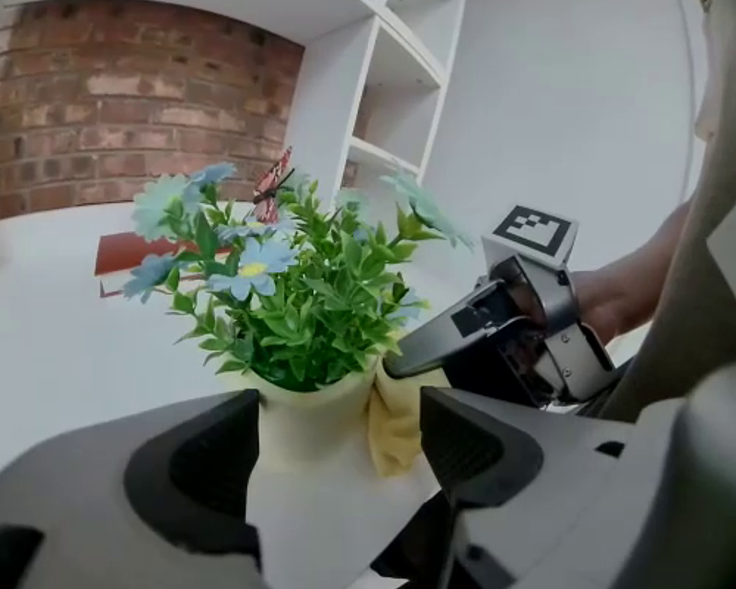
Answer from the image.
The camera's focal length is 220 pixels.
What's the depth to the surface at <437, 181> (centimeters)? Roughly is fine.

It's roughly 82 centimeters from the lens.

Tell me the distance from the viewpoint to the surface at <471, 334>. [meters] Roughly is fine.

The depth is 0.14 meters.

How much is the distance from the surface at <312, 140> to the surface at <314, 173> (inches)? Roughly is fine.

About 3 inches.

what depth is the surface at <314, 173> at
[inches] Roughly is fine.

About 16 inches.

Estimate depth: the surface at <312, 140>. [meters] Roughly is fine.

Maybe 0.39 meters.

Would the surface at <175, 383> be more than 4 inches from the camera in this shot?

Yes

